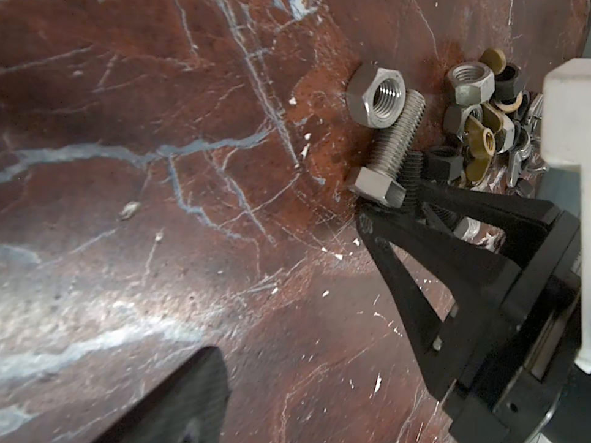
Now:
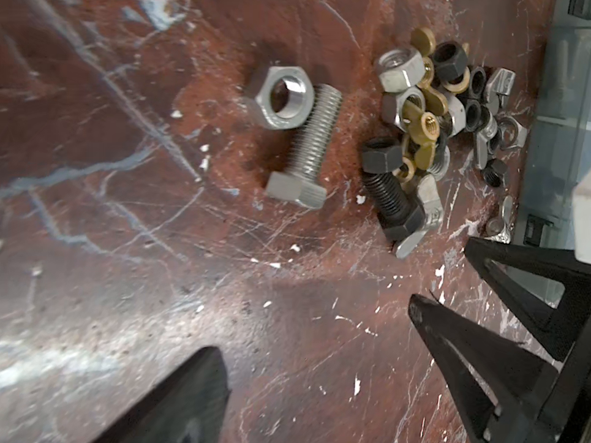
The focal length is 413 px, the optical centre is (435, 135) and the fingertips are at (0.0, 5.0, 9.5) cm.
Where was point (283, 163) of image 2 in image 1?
[365, 159]
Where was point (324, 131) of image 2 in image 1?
[408, 134]
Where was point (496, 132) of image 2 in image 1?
[529, 154]
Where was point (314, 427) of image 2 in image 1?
[338, 420]
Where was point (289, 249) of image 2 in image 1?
[352, 242]
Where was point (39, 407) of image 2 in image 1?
[134, 371]
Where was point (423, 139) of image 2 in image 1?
[481, 153]
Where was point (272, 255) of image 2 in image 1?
[338, 247]
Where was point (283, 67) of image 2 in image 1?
[386, 68]
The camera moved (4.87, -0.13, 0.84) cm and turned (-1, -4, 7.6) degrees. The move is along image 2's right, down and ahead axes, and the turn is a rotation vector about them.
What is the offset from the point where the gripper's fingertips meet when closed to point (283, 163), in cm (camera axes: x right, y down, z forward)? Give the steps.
Same point in image 1: (365, 159)
Lens distortion: small
Corrected for the turn = (365, 159) rotated by (1, 4, -7.6) degrees = (398, 159)
Parallax in x = 398 - 283 = 115 px
Pixels from centre = 398 - 435 = -37 px
Depth = (focal length × move right - pixels from centre × move ahead) / parallax = (413 × 4.87 - (-37) × 0.84) / 115 = (2011.31 - (-31.08)) / 115 = 2042.39 / 115 = 17.8 cm
Right of the camera = (x - centre x) × depth / focal length = (283 - 435) × 17.8 / 413 = -6.6 cm
Down from the camera = (y - centre y) × depth / focal length = (163 - 135) × 17.8 / 413 = 1.2 cm
Offset = (right, down, depth) - fingertips = (-6.6, 1.2, 17.8) - (0.0, 5.0, 9.5) = (-6.6, -3.8, 8.3) cm
Between the fingers? no
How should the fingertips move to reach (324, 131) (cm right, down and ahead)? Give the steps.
Same point in image 1: (408, 134)
Lens distortion: small
Corrected for the turn = (408, 134) rotated by (1, 4, -7.6) degrees = (436, 128)
Parallax in x = 436 - 324 = 112 px
Pixels from centre = 436 - 435 = 1 px
Depth = (focal length × move right - pixels from centre × move ahead) / parallax = (413 × 4.87 - 1 × 0.84) / 112 = (2011.31 - 0.84) / 112 = 2010.47 / 112 = 18.0 cm
Right of the camera = (x - centre x) × depth / focal length = (324 - 435) × 18.0 / 413 = -4.8 cm
Down from the camera = (y - centre y) × depth / focal length = (131 - 135) × 18.0 / 413 = -0.2 cm
Offset = (right, down, depth) - fingertips = (-4.8, -0.2, 18.0) - (0.0, 5.0, 9.5) = (-4.8, -5.2, 8.5) cm
Between the fingers? no
